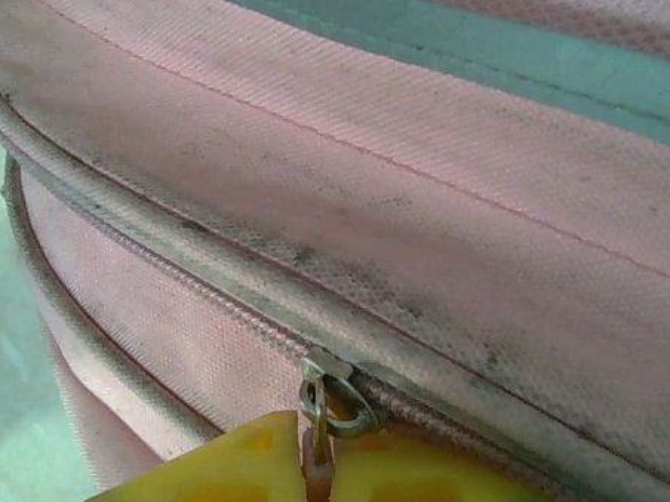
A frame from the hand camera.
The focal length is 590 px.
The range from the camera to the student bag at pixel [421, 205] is 3.5 inches.
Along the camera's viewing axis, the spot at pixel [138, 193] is 3.9 inches out.
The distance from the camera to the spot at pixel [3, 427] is 10.3 inches.
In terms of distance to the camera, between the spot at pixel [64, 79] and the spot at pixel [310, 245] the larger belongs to the spot at pixel [64, 79].
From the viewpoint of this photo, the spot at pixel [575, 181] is 3.1 inches away.
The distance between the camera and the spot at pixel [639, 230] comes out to 3.0 inches.
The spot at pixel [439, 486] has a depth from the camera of 2.8 inches.
